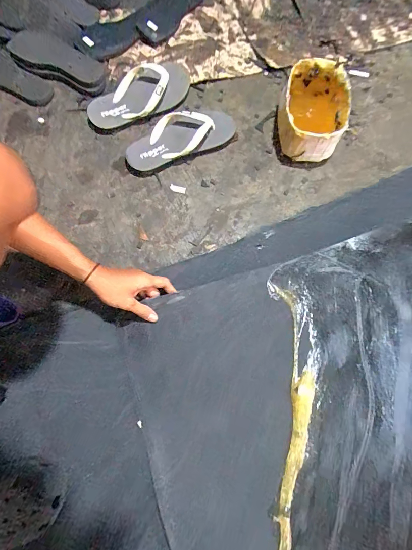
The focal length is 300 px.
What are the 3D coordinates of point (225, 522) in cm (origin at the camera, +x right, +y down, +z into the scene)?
(3.0, 37.0, 45.5)

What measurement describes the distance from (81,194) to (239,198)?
333 millimetres

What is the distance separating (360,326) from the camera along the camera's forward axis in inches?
21.90

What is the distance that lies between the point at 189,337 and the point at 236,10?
0.785m

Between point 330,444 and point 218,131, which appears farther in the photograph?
point 218,131

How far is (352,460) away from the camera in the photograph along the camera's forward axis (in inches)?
19.21

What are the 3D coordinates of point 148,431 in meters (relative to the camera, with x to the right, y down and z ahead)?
(-0.093, 0.254, 0.494)

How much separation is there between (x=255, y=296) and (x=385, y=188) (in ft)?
1.245

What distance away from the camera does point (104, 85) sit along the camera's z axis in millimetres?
696

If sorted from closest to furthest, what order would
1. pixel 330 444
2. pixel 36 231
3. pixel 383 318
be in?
pixel 36 231, pixel 330 444, pixel 383 318

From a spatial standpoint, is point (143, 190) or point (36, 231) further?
point (143, 190)

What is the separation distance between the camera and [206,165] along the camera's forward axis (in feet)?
2.151

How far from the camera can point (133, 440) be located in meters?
0.490

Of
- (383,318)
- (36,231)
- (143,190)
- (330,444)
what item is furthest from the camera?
(143,190)

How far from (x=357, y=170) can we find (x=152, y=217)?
46.4 cm

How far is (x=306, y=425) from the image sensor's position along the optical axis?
496 millimetres

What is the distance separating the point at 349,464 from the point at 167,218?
542 millimetres

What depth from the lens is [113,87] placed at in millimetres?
699

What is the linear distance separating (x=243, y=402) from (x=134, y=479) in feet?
0.675

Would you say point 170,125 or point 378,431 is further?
point 170,125

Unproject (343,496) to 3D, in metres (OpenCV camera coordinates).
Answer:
(0.213, 0.342, 0.471)

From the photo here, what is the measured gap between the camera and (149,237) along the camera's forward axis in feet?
2.007

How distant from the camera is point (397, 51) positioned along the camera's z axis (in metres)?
0.794
